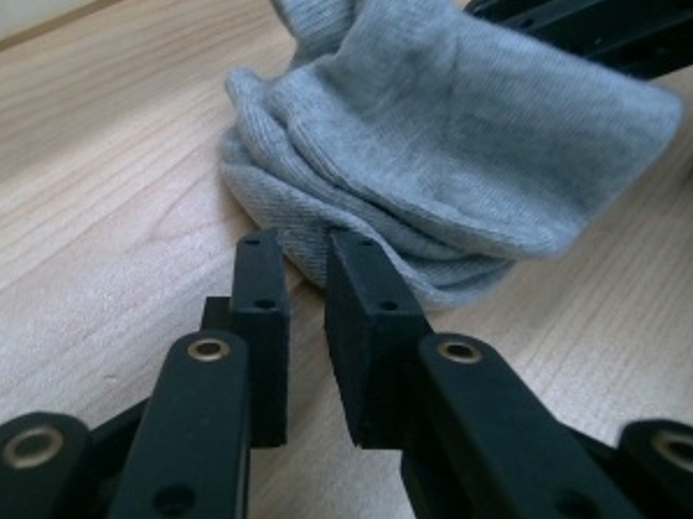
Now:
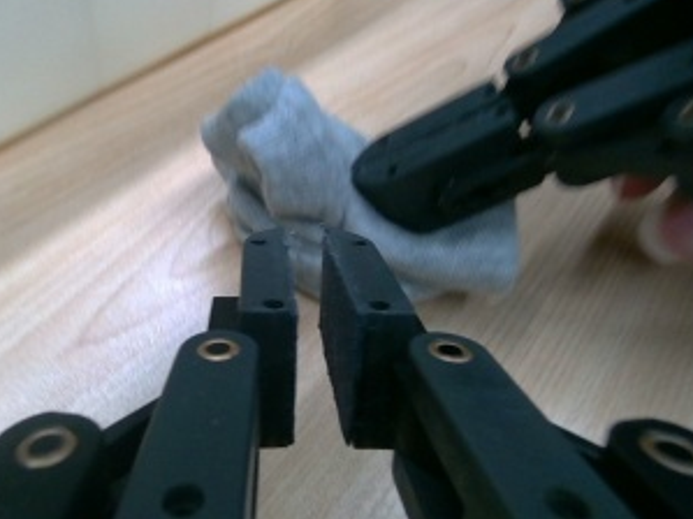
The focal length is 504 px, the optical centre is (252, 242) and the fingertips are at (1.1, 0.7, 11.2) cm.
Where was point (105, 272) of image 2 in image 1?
[177, 166]
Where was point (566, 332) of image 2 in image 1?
[669, 274]
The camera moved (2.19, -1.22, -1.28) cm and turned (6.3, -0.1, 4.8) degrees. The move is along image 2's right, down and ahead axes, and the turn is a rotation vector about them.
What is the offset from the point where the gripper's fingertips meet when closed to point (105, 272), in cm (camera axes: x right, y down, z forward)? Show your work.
Match in image 1: (177, 166)
Lens distortion: small
With the camera's turn undone = (177, 166) rotated by (-6.3, 0.1, -4.8) degrees = (175, 228)
Disparity in x = 175 - 105 = 70 px
Pixels from centre = 175 - 252 = -77 px
Depth = (focal length * move right - pixels from centre * move ahead) / disparity = (504 * 2.19 - (-77) * (-1.28)) / 70 = (1103.76 - 98.56) / 70 = 1005.2 / 70 = 14.4 cm
Right of the camera = (x - centre x) * depth / focal length = (105 - 252) * 14.4 / 504 = -4.2 cm
Down from the camera = (y - centre y) * depth / focal length = (272 - 242) * 14.4 / 504 = 0.9 cm
Offset = (right, down, depth) - fingertips = (-4.2, 0.9, 14.4) - (1.1, 0.7, 11.2) = (-5.3, 0.2, 3.2) cm
Is that point where the fingertips would close? no
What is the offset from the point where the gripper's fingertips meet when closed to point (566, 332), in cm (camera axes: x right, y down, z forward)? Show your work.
Match in image 1: (669, 274)
Lens distortion: small
With the camera's turn undone = (669, 274) rotated by (-6.3, 0.1, -4.8) degrees = (678, 295)
Disparity in x = 678 - 566 = 112 px
Pixels from centre = 678 - 252 = 426 px
Depth = (focal length * move right - pixels from centre * move ahead) / disparity = (504 * 2.19 - 426 * (-1.28)) / 112 = (1103.76 - (-545.28)) / 112 = 1649.04 / 112 = 14.7 cm
Right of the camera = (x - centre x) * depth / focal length = (566 - 252) * 14.7 / 504 = 9.2 cm
Down from the camera = (y - centre y) * depth / focal length = (332 - 242) * 14.7 / 504 = 2.6 cm
Offset = (right, down, depth) - fingertips = (9.2, 2.6, 14.7) - (1.1, 0.7, 11.2) = (8.1, 1.9, 3.5) cm
Is that point where the fingertips would close? no
